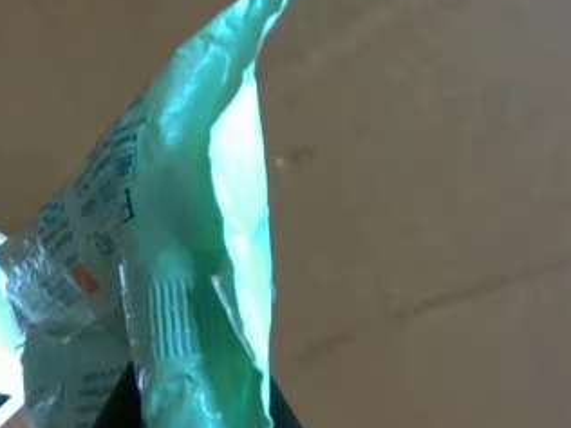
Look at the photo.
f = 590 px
[request] Guess how far the spot at pixel column 349, row 410 is from the lens.
A: 65.6cm
B: 33.4cm
[reply] B
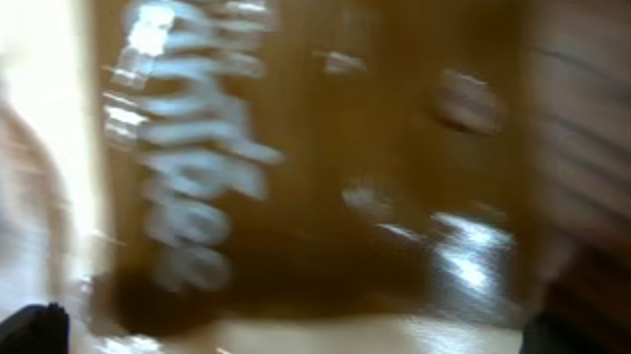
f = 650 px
[request] Guess how far the spot at pixel column 181, row 319 is from the lens.
A: 11.9cm
B: 17.7cm
[reply] A
